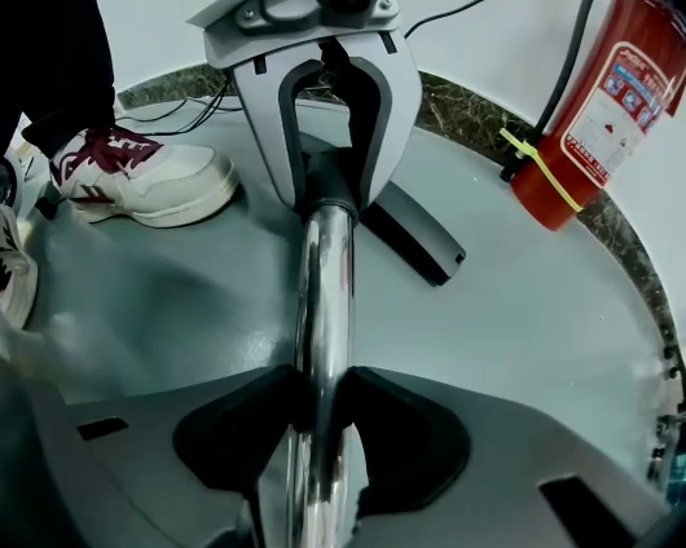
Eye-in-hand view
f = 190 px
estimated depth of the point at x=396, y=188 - 6.6 in
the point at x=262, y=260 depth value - 6.4 in
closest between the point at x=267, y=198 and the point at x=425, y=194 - the point at x=267, y=198
